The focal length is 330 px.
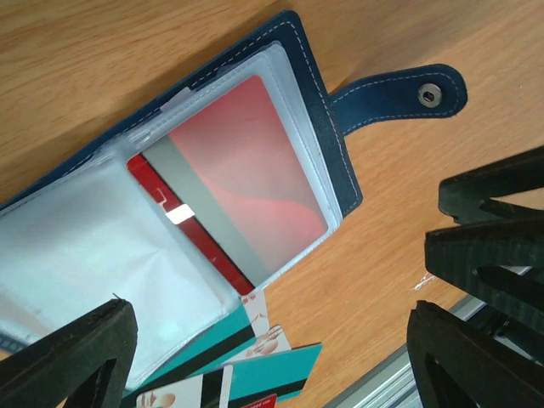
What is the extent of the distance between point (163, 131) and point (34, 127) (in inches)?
1.48

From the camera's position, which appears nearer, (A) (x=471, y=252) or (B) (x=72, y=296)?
(A) (x=471, y=252)

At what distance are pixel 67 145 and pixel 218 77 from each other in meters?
0.053

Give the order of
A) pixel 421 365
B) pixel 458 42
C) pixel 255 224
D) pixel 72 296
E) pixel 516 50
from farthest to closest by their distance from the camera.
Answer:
pixel 516 50
pixel 458 42
pixel 255 224
pixel 72 296
pixel 421 365

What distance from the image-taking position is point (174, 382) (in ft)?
0.584

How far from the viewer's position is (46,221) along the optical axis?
10.3 cm

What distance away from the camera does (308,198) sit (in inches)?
5.82

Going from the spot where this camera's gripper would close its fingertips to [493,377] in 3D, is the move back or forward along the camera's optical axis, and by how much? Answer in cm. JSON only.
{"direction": "back", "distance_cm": 3.2}

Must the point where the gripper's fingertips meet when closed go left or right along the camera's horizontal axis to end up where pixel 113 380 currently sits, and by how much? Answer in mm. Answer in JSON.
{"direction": "left", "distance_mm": 43}

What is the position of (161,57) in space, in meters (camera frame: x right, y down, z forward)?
(-0.035, -0.047, 0.107)

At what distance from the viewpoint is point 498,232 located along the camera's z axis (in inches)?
3.51

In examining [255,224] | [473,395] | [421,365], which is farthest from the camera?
[255,224]

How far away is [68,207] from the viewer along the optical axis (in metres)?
0.104

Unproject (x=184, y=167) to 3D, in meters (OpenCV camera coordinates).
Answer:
(-0.029, -0.012, 0.115)

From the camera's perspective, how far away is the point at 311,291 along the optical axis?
0.201 meters

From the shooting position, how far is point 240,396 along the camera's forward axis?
215 millimetres

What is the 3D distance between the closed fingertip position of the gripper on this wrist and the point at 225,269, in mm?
53

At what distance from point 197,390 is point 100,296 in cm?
10.2

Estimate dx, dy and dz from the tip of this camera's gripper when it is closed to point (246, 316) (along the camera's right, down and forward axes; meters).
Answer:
(-0.013, 0.029, 0.087)

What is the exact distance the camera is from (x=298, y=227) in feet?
0.501

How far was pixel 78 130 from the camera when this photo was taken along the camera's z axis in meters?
0.105

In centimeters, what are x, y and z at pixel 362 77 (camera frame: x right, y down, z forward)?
(4.1, -5.5, 14.7)

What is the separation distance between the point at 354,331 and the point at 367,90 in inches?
7.10

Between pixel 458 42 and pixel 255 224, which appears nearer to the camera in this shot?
pixel 255 224

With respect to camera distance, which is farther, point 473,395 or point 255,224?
point 255,224

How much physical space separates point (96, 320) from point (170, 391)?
12.3 cm

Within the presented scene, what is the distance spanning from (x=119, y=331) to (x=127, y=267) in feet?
0.114
